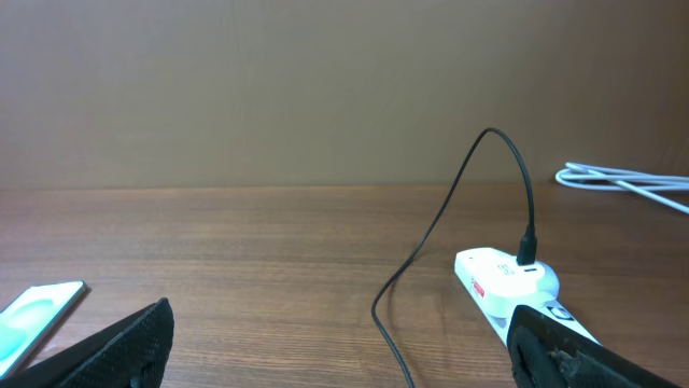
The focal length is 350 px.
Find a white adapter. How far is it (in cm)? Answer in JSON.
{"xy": [506, 285], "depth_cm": 29.3}
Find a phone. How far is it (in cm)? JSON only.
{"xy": [29, 317], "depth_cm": 36.1}
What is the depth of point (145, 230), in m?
0.530
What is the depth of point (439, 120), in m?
0.574
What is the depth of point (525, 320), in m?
0.086
